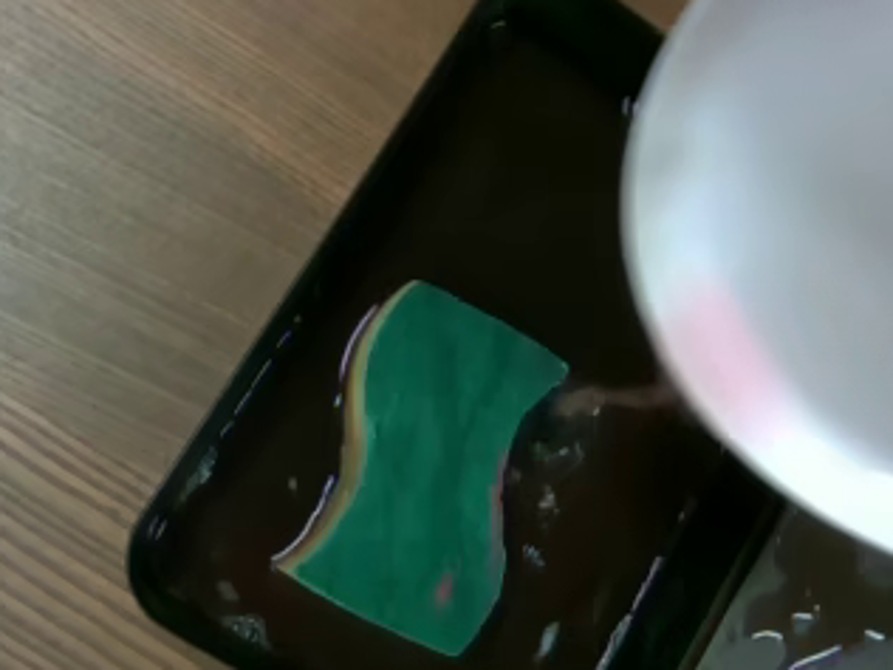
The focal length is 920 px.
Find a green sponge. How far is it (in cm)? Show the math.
Pixel: (425, 465)
Endpoints: (370, 623), (479, 311)
Size in pixels = sqrt((479 - 370)^2 + (623 - 311)^2) = 330 px
Real size: about 11.9 cm
Depth = focal length * real size / size in pixels = 920 * 11.9 / 330 = 33.2 cm
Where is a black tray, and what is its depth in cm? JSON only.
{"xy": [204, 501], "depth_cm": 33.1}
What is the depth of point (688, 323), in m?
0.242
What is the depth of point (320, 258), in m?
0.334
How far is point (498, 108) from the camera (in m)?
0.357
